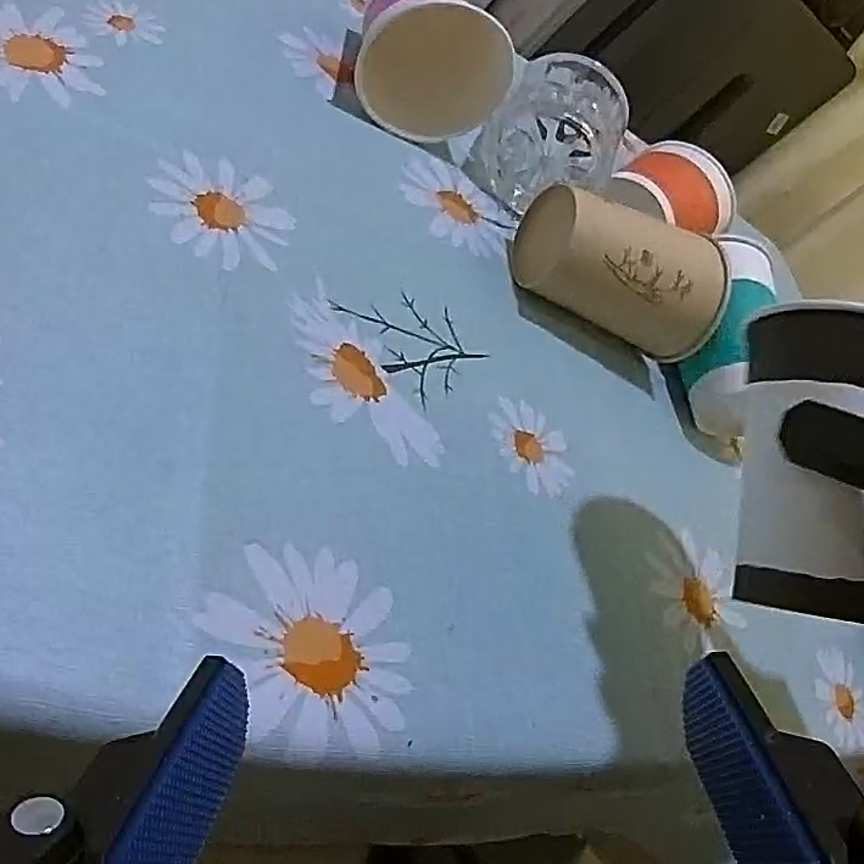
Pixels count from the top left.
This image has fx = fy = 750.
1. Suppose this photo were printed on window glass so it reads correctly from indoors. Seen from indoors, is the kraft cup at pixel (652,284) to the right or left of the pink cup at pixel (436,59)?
right
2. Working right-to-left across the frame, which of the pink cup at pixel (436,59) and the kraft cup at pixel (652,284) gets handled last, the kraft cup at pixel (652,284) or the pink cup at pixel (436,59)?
the pink cup
